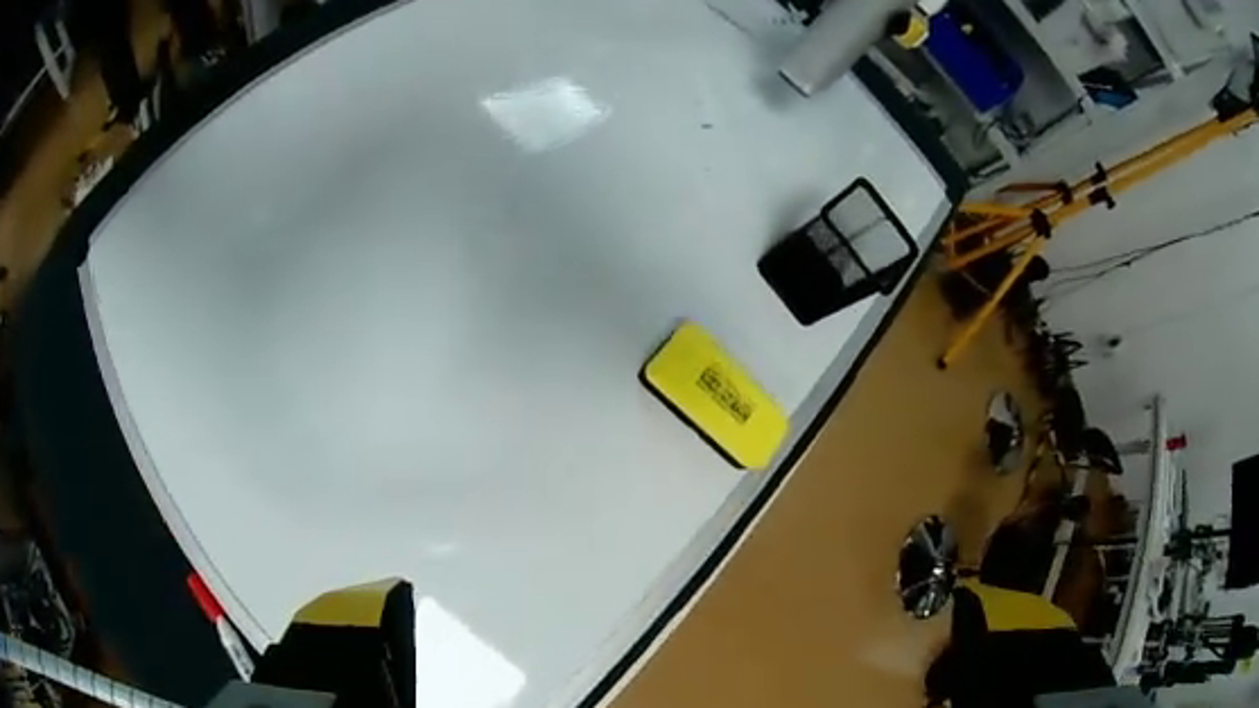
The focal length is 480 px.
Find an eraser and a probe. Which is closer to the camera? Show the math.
Eraser: at (713, 399), depth ~ 32.7 cm
Probe: at (851, 41), depth ~ 29.3 cm
Depths: 29.3 < 32.7
Closer: probe
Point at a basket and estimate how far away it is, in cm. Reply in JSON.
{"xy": [841, 247], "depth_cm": 32.0}
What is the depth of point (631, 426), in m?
0.327
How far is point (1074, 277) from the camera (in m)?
1.845
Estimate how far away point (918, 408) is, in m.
1.569
